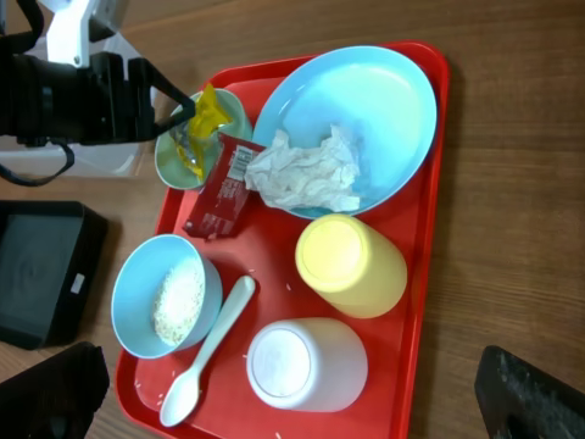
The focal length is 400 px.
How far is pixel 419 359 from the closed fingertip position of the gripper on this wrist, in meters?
0.249

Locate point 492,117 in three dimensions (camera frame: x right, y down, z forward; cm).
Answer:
(17.5, -8.9, 34.6)

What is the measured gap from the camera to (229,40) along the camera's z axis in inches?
20.69

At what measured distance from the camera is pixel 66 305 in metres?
0.457

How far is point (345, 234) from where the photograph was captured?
273 millimetres

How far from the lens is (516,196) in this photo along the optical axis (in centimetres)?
31.8

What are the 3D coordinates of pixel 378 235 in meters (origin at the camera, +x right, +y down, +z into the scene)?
(0.064, 0.012, 0.297)

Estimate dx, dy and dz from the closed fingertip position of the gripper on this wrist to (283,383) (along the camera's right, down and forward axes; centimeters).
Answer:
(-0.5, 7.4, 16.6)

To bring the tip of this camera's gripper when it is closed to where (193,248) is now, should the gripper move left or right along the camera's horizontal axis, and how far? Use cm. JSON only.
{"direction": "left", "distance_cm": 9.3}

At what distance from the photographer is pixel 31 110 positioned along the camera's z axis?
0.261 metres

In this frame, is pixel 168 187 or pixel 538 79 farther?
pixel 168 187

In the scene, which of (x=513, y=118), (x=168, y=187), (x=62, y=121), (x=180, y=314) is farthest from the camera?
(x=168, y=187)

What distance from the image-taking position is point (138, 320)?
1.346ft

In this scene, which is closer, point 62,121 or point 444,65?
point 62,121

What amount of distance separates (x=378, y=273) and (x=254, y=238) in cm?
16.3

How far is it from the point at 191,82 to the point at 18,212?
0.341 m

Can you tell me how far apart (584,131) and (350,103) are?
7.89 inches

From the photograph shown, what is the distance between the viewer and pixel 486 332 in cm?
29.7

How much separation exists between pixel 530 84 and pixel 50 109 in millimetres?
383

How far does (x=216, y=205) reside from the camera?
38.8 centimetres

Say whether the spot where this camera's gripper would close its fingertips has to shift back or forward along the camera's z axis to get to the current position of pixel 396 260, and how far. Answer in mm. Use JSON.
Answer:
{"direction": "forward", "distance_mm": 218}

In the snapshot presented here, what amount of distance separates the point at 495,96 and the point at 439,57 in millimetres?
62

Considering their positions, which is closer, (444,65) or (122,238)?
(444,65)

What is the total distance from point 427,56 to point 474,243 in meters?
0.186

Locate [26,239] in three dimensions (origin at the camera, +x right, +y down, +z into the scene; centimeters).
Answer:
(-39.3, 3.0, 57.3)

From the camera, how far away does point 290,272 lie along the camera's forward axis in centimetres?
37.7

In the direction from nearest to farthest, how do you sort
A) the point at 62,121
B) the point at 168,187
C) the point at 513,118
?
1. the point at 62,121
2. the point at 513,118
3. the point at 168,187
